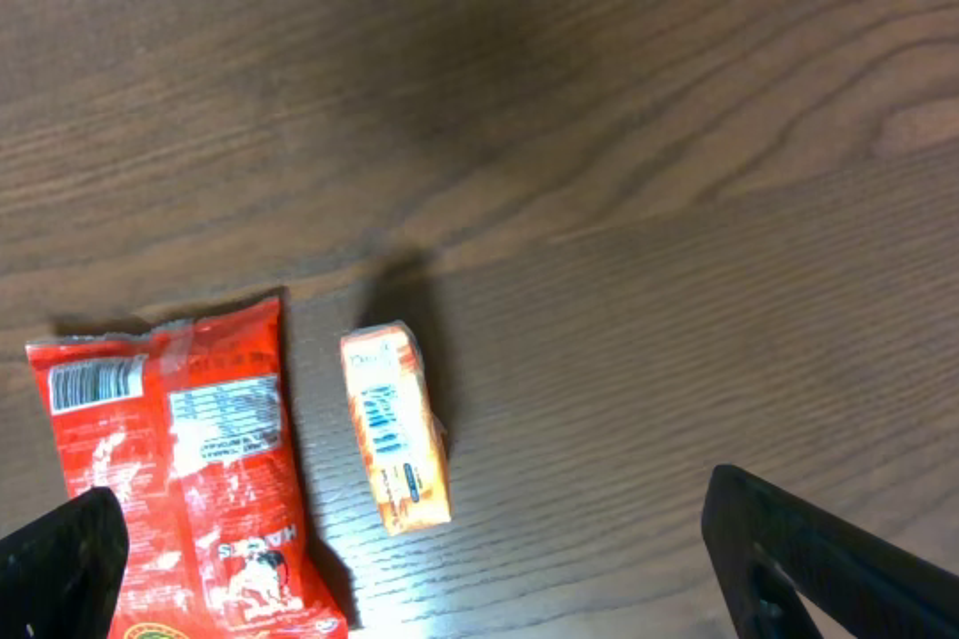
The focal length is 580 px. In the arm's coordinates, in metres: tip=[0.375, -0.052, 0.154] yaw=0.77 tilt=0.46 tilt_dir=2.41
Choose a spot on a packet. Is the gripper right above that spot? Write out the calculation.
Packet: at (391, 414)
Spot straight below the gripper: (412, 423)
Gap right in the picture ≈ -0.007 m
Gap up in the picture ≈ 0.003 m
Picture right, in the arm's axes = (cos(yaw), sin(yaw)) = (cos(0.77), sin(0.77)) = (0.718, 0.696)
Picture up, in the arm's axes = (-sin(yaw), cos(yaw)) = (-0.696, 0.718)
Move = gap right × picture right + gap up × picture up = -0.007 × (0.718, 0.696) + 0.003 × (-0.696, 0.718) = (-0.007, -0.003) m
Target = tip + move = (0.375, -0.052) + (-0.007, -0.003) = (0.368, -0.055) m
Length of the move = √((-0.007)² + (-0.003)²) = 0.008 m
Lined up (within 0.02 m)? 0.008 < 0.02, so yes
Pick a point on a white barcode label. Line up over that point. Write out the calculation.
White barcode label: at (91, 382)
Spot straight below the gripper: (412, 423)
Gap right in the picture ≈ -0.132 m
Gap up in the picture ≈ 0.011 m
Picture right, in the arm's axes = (cos(yaw), sin(yaw)) = (cos(0.77), sin(0.77)) = (0.718, 0.696)
Picture up, in the arm's axes = (-sin(yaw), cos(yaw)) = (-0.696, 0.718)
Move = gap right × picture right + gap up × picture up = -0.132 × (0.718, 0.696) + 0.011 × (-0.696, 0.718) = (-0.102, -0.084) m
Target = tip + move = (0.375, -0.052) + (-0.102, -0.084) = (0.273, -0.136) m
Length of the move = √((-0.102)² + (-0.084)²) = 0.132 m
Lined up before moving (within 0.02 m)? 0.132 ≥ 0.02, so no
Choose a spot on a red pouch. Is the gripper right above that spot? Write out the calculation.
Red pouch: at (162, 398)
Spot straight below the gripper: (412, 423)
Gap right in the picture ≈ -0.101 m
Gap up in the picture ≈ 0.005 m
Picture right, in the arm's axes = (cos(yaw), sin(yaw)) = (cos(0.77), sin(0.77)) = (0.718, 0.696)
Picture up, in the arm's axes = (-sin(yaw), cos(yaw)) = (-0.696, 0.718)
Move = gap right × picture right + gap up × picture up = -0.101 × (0.718, 0.696) + 0.005 × (-0.696, 0.718) = (-0.076, -0.067) m
Target = tip + move = (0.375, -0.052) + (-0.076, -0.067) = (0.299, -0.119) m
Length of the move = √((-0.076)² + (-0.067)²) = 0.101 m
Lined up (within 0.02 m)? 0.101 ≥ 0.02, so no
